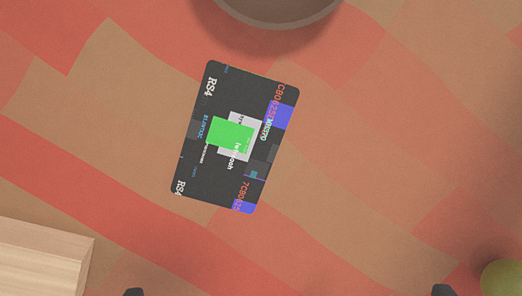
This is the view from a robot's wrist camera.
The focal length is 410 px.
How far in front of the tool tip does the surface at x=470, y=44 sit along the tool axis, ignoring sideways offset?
11.5 cm
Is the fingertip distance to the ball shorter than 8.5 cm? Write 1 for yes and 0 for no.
0
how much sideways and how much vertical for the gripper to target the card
2.5 cm left / 1.2 cm up
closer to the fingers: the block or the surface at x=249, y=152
the surface at x=249, y=152
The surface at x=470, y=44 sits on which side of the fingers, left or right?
right
